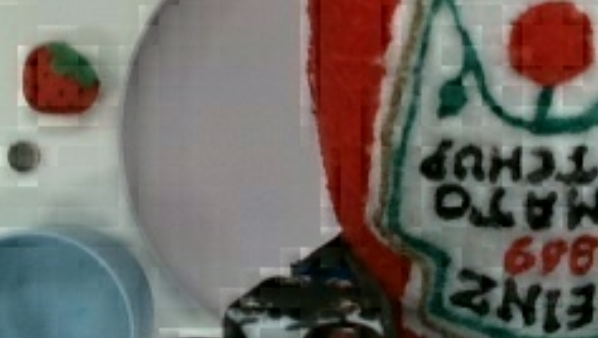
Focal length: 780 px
distance from pixel column 134, row 61 to pixel column 377, row 157 (inches)	13
line length pixel column 483, row 59 to pixel column 29, row 314 (inches)	16
pixel column 256, row 157 / pixel column 203, row 286 distance (inches)	3
